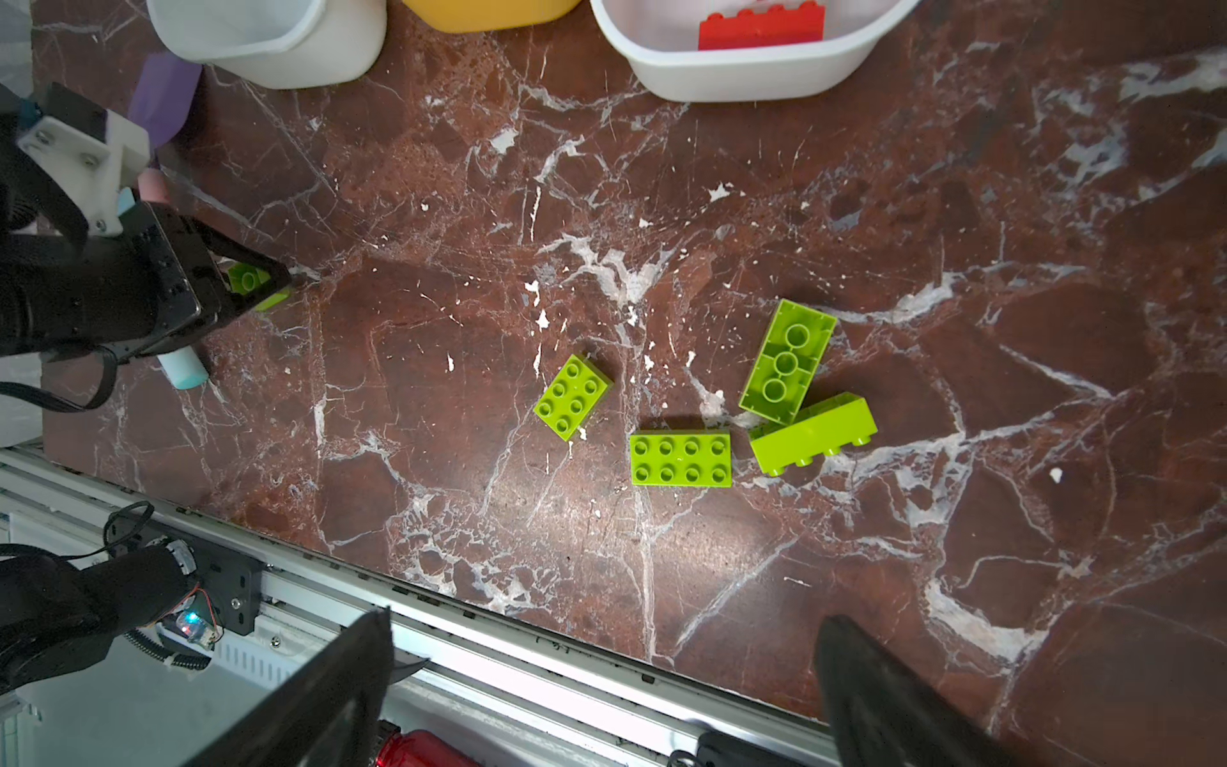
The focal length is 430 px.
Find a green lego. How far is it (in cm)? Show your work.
Pixel: (675, 459)
Opposite edges: (631, 459), (730, 459)
Size in the image = 730 - 631 = 99 px
Actual size ≈ 6.3 cm
Distance = focal length × actual size / size in the image = 430 × 6.3 / 99 = 27.4 cm
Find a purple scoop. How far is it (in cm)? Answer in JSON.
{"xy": [168, 81], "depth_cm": 37.3}
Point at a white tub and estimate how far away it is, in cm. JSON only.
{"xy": [649, 30], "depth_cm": 27.2}
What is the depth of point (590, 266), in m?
0.302
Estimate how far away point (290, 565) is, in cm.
40.1
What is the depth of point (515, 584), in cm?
33.8
